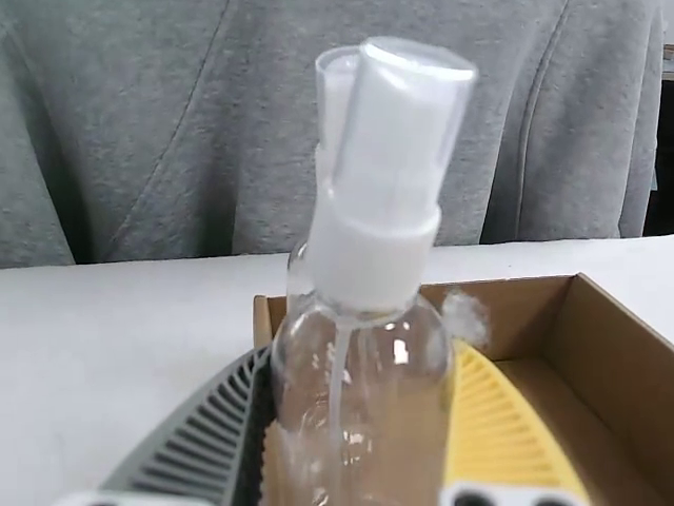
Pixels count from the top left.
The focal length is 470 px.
[request] I'd like the distance from the camera to the point at (52, 309).
[reply] 26.1 centimeters
[request] How far back from the lens is the point at (280, 26)?
[reply] 26.8 centimeters
[request] From the viewpoint of this shot, is the point at (548, 238) under 60 centimeters away? True or false?
[reply] True
[request] Need depth of the point at (378, 191) from the camera.
[reply] 8.5 centimeters
